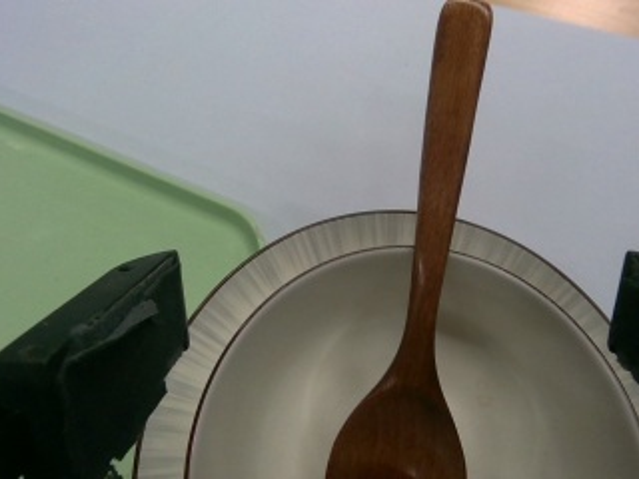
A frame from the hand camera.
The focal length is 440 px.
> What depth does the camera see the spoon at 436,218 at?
12.9 cm.
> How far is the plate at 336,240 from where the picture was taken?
19.3 cm.
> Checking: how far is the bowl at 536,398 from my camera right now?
13.1 cm.
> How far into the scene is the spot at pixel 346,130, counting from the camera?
26.0 cm.
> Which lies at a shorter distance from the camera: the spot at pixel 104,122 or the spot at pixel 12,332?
The spot at pixel 12,332.
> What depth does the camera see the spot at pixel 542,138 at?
24.6 cm.
